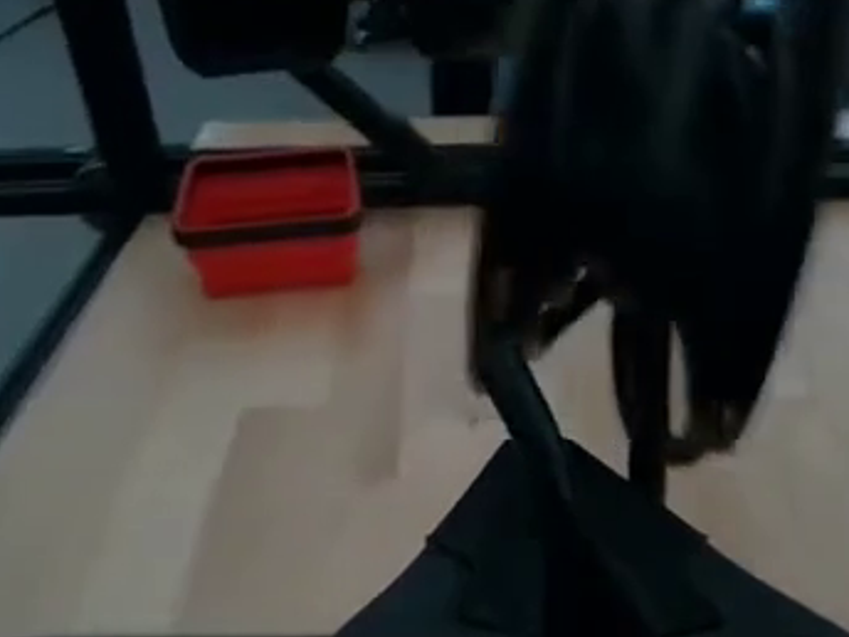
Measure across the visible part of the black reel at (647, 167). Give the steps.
Real span ~ 3.5 cm
Edges: (501, 137), (815, 202)
Apparent span = sqrt((815 - 501)**2 + (202 - 137)**2) = 321 px
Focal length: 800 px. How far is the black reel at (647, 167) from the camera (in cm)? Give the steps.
Depth = focal length * real span / apparent span = 800 * 3.5 / 321 = 8.7 cm
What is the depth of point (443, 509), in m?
0.365
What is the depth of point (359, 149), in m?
0.637
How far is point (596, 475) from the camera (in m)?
0.092
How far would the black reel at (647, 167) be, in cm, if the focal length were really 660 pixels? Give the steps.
Depth = focal length * real span / apparent span = 660 * 3.5 / 321 = 7.2 cm
